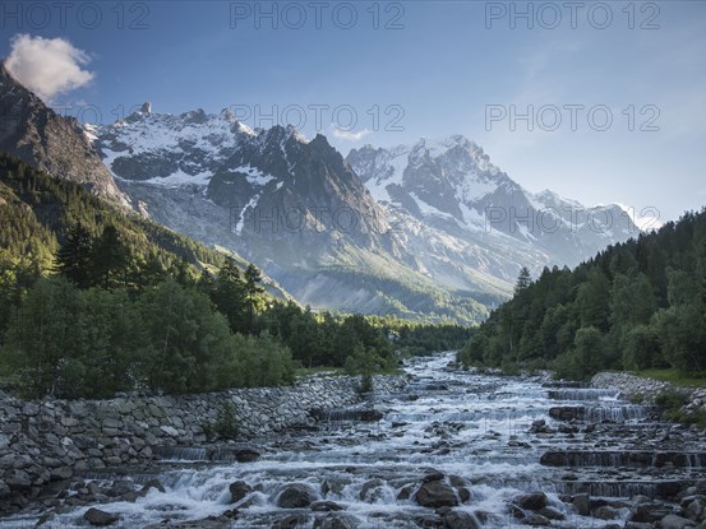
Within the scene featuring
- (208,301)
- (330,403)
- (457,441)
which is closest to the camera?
(457,441)

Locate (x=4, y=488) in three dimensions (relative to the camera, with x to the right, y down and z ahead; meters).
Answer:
(-15.86, 10.23, 25.22)

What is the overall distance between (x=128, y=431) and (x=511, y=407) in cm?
3371

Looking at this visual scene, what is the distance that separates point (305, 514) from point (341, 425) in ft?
89.8

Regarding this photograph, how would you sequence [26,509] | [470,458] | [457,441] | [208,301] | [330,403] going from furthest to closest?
1. [330,403]
2. [208,301]
3. [457,441]
4. [470,458]
5. [26,509]

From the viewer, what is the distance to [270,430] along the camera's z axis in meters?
45.1

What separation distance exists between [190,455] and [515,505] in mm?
19856

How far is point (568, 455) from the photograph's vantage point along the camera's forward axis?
30.4 metres

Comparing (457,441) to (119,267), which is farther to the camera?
(119,267)

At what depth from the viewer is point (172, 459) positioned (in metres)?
33.6

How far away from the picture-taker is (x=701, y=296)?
54.5 m

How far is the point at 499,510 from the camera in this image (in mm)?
22462

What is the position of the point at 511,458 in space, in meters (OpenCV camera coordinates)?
(8.82, 10.82, 30.80)

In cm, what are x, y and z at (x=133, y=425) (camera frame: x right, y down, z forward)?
(-1396, 1023, 3520)

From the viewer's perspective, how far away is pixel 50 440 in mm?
29772

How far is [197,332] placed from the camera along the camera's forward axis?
43572 mm

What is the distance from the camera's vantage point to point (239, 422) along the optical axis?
42777mm

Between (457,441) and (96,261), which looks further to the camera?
(96,261)

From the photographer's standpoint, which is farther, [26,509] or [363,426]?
[363,426]

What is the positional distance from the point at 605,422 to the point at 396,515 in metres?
28.4

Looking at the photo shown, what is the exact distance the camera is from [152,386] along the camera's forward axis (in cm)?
4139

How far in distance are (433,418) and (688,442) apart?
70.2ft

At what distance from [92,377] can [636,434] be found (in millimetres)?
36585
